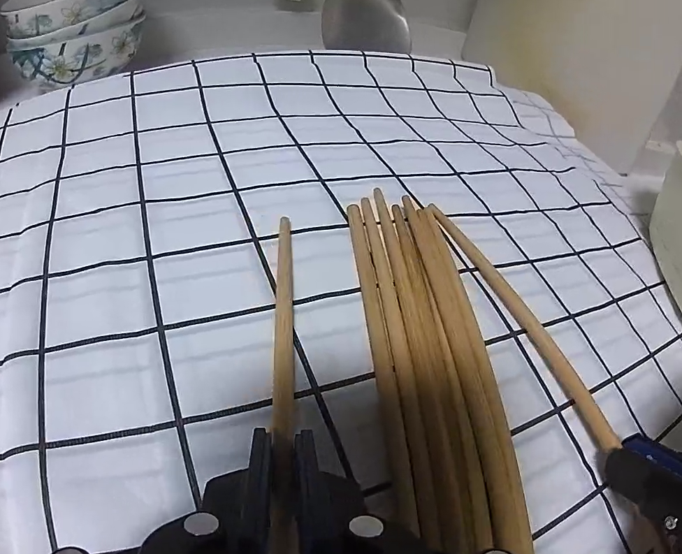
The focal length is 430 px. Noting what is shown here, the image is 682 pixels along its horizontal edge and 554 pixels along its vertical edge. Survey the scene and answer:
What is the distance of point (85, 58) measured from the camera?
24.8 cm

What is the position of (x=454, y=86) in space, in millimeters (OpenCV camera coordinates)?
(110, -180, 367)

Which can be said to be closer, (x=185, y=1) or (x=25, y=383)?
(x=25, y=383)

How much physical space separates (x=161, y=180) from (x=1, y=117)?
162 millimetres

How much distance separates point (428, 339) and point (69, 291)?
14.8cm

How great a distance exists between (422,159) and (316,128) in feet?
0.237

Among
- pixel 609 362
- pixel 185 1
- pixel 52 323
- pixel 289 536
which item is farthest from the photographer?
pixel 185 1

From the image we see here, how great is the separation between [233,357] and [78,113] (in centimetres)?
21.7

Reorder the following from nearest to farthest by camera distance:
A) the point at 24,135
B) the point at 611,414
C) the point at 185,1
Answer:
the point at 611,414
the point at 24,135
the point at 185,1

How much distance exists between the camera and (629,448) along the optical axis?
129 mm

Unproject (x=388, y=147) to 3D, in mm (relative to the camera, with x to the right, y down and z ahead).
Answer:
(33, -86, 277)

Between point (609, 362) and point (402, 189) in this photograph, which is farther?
point (402, 189)

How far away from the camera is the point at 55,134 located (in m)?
0.224

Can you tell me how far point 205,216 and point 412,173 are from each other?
0.428 feet

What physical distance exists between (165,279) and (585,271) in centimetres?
23.1

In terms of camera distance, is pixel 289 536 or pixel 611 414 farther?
pixel 611 414

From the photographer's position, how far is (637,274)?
0.810 feet

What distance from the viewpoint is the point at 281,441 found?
0.420 feet

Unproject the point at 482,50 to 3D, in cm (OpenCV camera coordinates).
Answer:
(19.3, -30.1, 49.0)

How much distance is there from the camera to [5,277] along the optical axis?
149 millimetres

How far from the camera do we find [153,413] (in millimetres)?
125

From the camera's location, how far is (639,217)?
12.31 inches

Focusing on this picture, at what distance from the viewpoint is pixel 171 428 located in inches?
4.84
